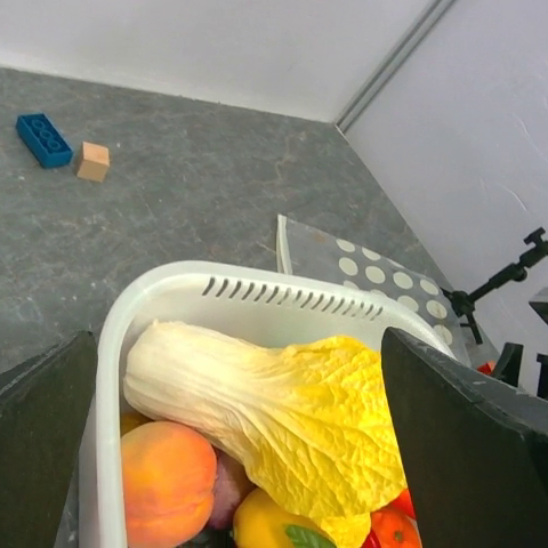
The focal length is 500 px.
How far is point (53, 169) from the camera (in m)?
0.55
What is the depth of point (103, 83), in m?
0.69
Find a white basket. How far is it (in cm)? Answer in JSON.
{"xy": [273, 308], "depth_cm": 40.5}
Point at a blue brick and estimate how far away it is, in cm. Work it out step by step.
Position in the image: (41, 137)
Endpoints: (25, 115), (62, 165)
Span in the image = √((62 − 25)² + (165 − 115)²) = 62 px
Actual span ≈ 7.1 cm
Distance from the camera = focal length × actual span / span in the image = 500 × 7.1 / 62 = 57.3 cm
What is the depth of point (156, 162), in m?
0.65
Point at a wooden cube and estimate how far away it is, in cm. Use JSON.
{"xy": [91, 164], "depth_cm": 55.1}
